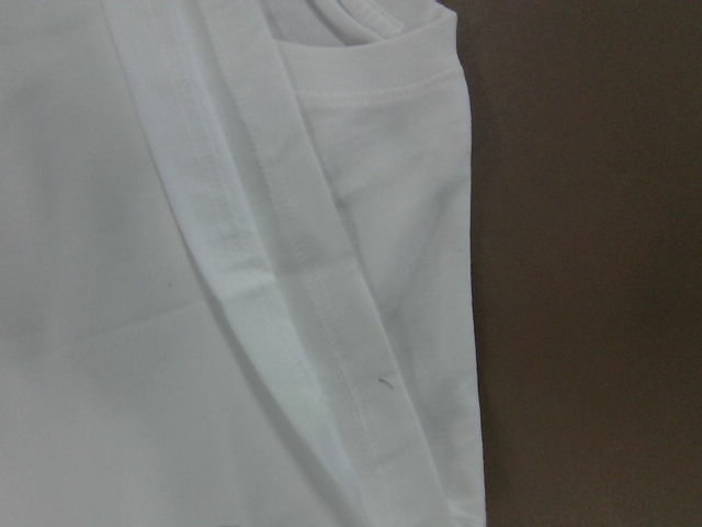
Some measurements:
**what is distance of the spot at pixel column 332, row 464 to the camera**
7.7 in

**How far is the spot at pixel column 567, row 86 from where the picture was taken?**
8.2 in

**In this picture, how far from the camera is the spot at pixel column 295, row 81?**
8.3 in

